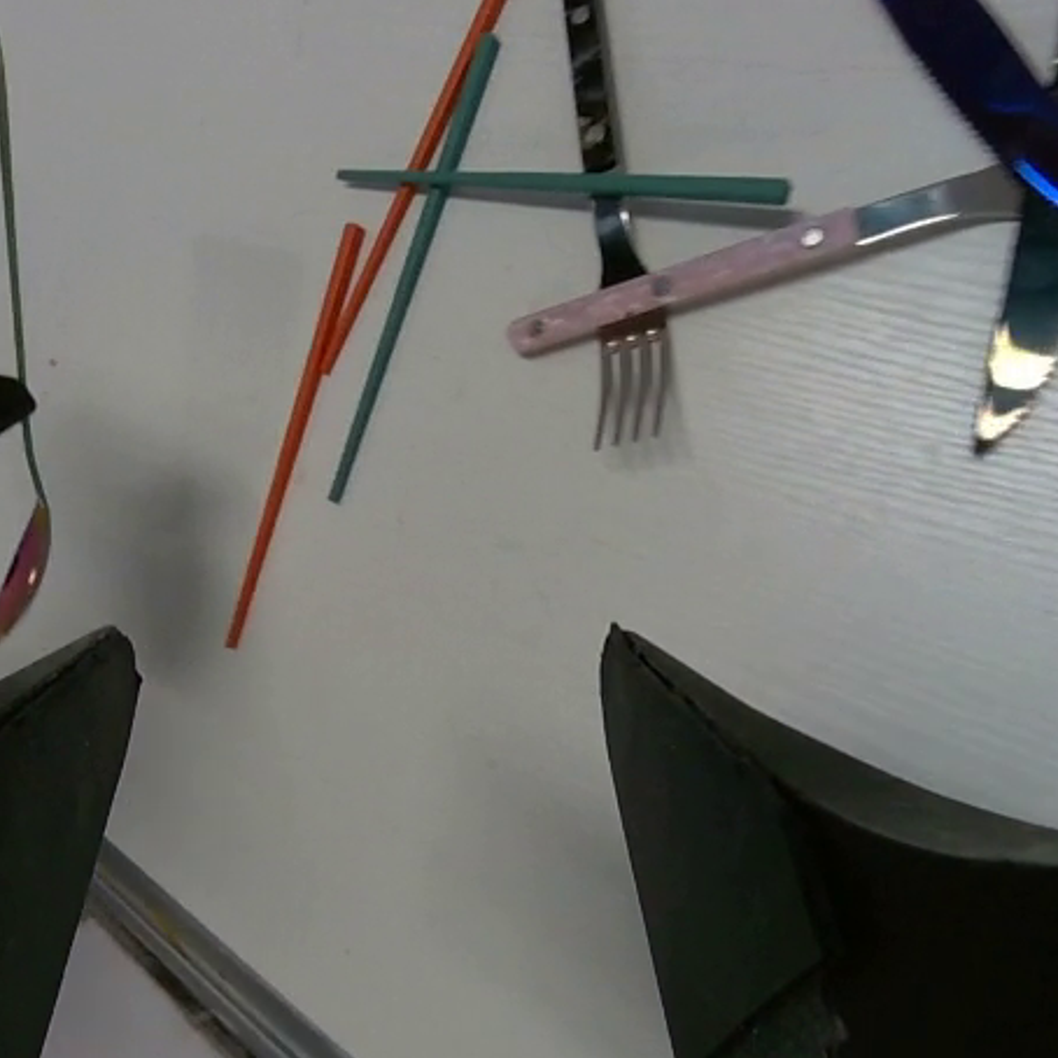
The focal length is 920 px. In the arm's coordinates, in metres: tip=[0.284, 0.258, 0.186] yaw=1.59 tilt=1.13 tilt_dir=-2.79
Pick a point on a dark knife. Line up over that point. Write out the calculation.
Dark knife: pixel (947, 24)
Where the gripper would land: (699, 664)
Offset right in the image ≈ 0.081 m
Offset up in the image ≈ 0.177 m
Image right, in the arm's axes = (cos(yaw), sin(yaw)) = (cos(1.59), sin(1.59)) = (-0.019, 1.000)
Image up, in the arm's axes = (-sin(yaw), cos(yaw)) = (-1.000, -0.019)
Move = offset right × image right + offset up × image up = 0.081 × (-0.019, 1.000) + 0.177 × (-1.000, -0.019) = (-0.179, 0.078) m
New position = tip + move = (0.284, 0.258) + (-0.179, 0.078) = (0.105, 0.336) m
Distance to move = √((-0.179)² + 0.078²) = 0.195 m
Already lined up (within 0.02 m)? 0.195 ≥ 0.02, so no
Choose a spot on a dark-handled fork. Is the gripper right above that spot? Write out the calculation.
Dark-handled fork: pixel (635, 348)
Where the gripper would land: (699, 664)
Offset right in the image ≈ -0.015 m
Offset up in the image ≈ 0.104 m
Image right, in the arm's axes = (cos(yaw), sin(yaw)) = (cos(1.59), sin(1.59)) = (-0.019, 1.000)
Image up, in the arm's axes = (-sin(yaw), cos(yaw)) = (-1.000, -0.019)
Move = offset right × image right + offset up × image up = -0.015 × (-0.019, 1.000) + 0.104 × (-1.000, -0.019) = (-0.104, -0.017) m
New position = tip + move = (0.284, 0.258) + (-0.104, -0.017) = (0.180, 0.241) m
Distance to move = √((-0.104)² + (-0.017)²) = 0.105 m
Lined up (within 0.02 m)? 0.105 ≥ 0.02, so no
